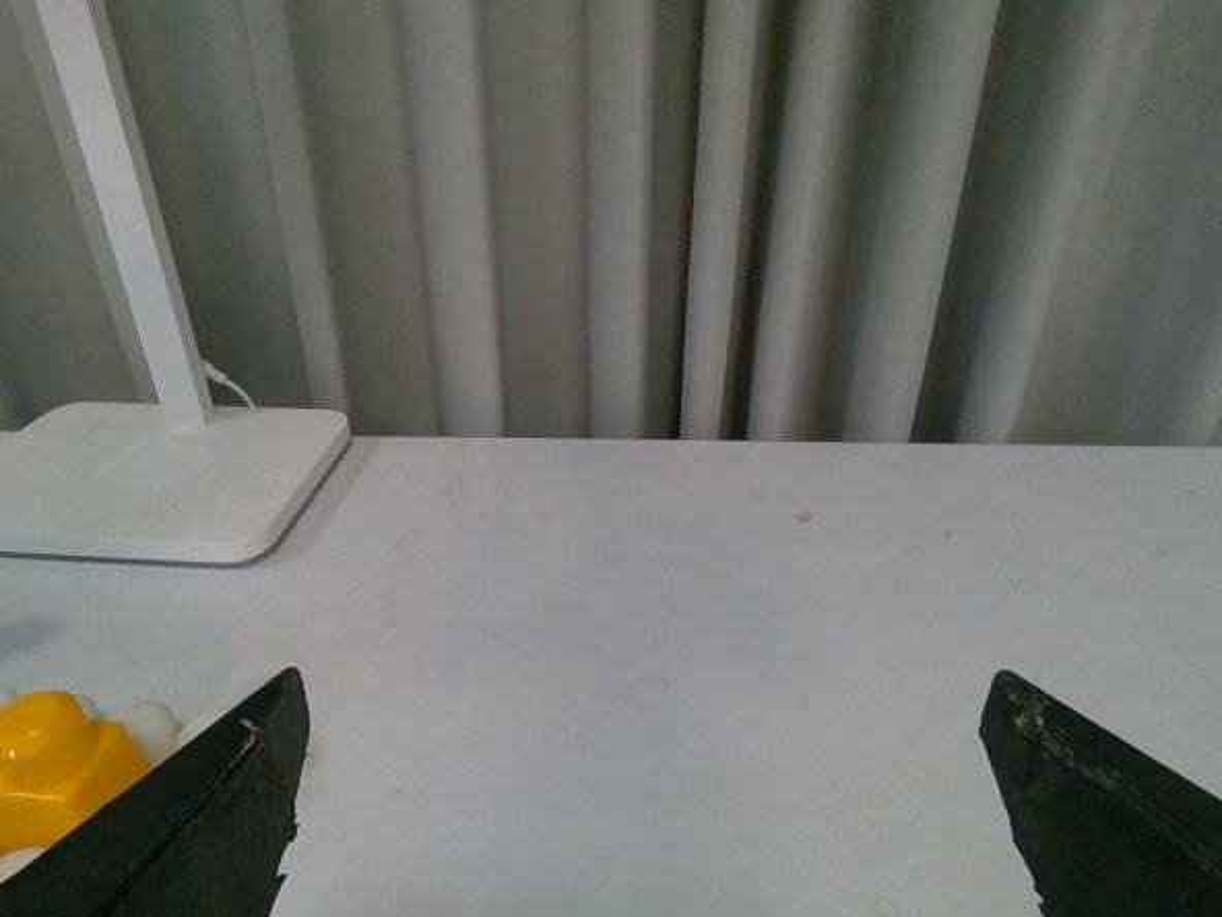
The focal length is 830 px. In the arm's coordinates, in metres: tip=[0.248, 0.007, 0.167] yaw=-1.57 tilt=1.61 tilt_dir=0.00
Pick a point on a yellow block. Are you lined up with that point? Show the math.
Yellow block: pixel (9, 779)
Where the gripper would land if it went straight down: below the picture
Gap right in the picture ≈ -0.171 m
Gap up in the picture ≈ 0.093 m
Picture right, in the arm's axes = (cos(yaw), sin(yaw)) = (cos(-1.57), sin(-1.57)) = (0.001, -1.000)
Picture up, in the arm's axes = (-sin(yaw), cos(yaw)) = (1.000, 0.001)
Move = gap right · picture right + gap up · picture up = -0.171 · (0.001, -1.000) + 0.093 · (1.000, 0.001) = (0.093, 0.171) m
Goal = tip + move = (0.248, 0.007) + (0.093, 0.171) = (0.341, 0.178) m
Length of the move = √(0.093² + 0.171²) = 0.195 m
Lined up (within 0.02 m)? 0.195 ≥ 0.02, so no
